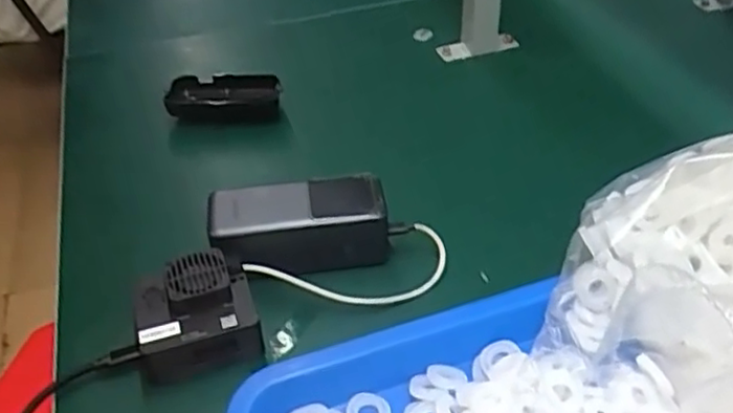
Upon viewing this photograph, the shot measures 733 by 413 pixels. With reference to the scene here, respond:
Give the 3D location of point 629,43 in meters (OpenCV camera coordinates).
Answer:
(0.315, -0.195, 0.856)

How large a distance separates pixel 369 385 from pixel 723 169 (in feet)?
0.881

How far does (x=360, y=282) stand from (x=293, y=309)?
0.052 m

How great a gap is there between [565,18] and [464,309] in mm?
502

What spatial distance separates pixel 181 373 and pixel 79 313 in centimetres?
9.3

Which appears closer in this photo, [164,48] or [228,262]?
[228,262]

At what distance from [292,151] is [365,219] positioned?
17.7 centimetres

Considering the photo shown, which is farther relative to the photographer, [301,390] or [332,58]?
[332,58]

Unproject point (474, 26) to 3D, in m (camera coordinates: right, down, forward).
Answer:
(0.120, -0.198, 0.789)

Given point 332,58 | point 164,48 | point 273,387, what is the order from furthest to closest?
point 332,58, point 164,48, point 273,387

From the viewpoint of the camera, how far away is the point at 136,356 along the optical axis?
46.2 cm

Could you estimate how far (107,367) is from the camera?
464 millimetres

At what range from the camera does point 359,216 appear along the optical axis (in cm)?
51.3

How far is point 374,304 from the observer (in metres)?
0.507

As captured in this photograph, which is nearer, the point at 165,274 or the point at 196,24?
the point at 165,274

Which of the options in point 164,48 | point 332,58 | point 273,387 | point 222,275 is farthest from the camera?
point 332,58

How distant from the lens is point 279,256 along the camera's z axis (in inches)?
20.18

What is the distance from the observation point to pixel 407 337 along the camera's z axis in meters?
0.452

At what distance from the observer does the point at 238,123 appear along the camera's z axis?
68.7cm

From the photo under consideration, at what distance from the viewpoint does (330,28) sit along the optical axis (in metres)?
0.858

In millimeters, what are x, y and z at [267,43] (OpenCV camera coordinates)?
(-125, -205, 903)

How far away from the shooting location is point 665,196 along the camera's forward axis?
1.540ft

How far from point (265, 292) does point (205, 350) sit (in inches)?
2.68
